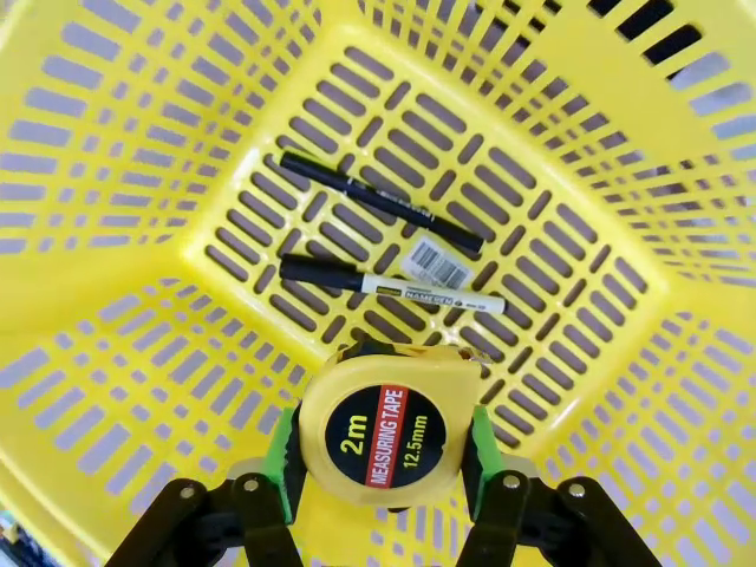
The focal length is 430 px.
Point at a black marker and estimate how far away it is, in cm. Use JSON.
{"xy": [380, 201], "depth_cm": 24.1}
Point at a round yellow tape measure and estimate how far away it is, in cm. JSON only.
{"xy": [385, 432], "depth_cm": 13.0}
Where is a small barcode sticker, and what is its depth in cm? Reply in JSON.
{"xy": [431, 267], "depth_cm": 25.5}
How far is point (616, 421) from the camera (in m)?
0.23
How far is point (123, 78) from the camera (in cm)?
12.9
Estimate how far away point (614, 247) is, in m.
0.25
